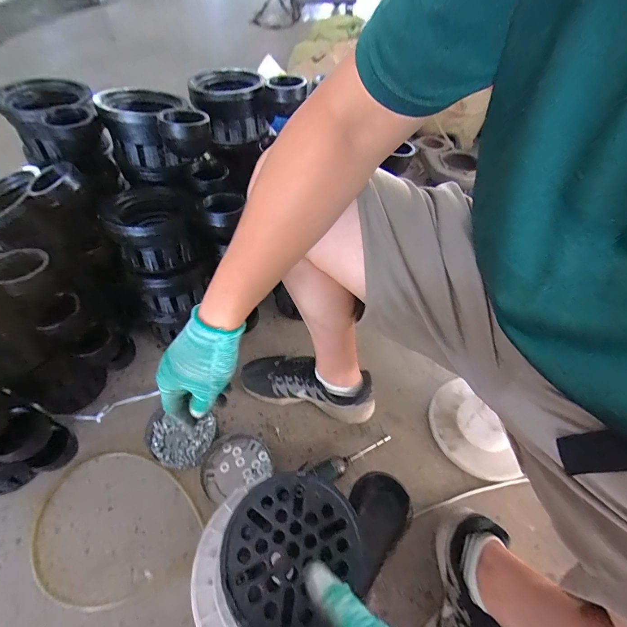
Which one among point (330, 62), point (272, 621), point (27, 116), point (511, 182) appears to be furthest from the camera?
point (330, 62)

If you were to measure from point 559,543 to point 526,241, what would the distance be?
0.61 metres

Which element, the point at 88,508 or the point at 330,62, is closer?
the point at 88,508

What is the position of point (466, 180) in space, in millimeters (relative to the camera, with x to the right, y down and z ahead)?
(498, -430, 1112)

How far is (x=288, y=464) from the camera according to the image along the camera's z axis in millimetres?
642

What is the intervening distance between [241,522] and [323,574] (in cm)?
12.2

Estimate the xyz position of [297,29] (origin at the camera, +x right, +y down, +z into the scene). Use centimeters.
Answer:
(-10.9, -184.4, 221.5)

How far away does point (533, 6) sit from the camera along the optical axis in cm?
19.3

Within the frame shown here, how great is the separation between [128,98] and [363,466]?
798 mm

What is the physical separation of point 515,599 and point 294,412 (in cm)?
44.7

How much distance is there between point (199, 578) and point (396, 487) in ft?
0.81

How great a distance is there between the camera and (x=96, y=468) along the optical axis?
0.61 meters

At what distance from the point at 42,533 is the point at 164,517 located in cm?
19.9

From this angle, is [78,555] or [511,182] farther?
[78,555]

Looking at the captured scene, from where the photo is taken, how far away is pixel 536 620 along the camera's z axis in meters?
0.35

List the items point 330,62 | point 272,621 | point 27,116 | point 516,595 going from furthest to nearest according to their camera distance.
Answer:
point 330,62
point 27,116
point 516,595
point 272,621

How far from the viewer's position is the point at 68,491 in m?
0.58

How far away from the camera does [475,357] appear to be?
0.40 m

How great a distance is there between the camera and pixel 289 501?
336 millimetres

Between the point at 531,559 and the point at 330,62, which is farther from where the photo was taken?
the point at 330,62

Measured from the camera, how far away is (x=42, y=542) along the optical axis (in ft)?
1.75

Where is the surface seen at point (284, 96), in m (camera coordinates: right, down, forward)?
(-0.051, -0.376, 0.586)

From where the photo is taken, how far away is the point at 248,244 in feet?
1.05
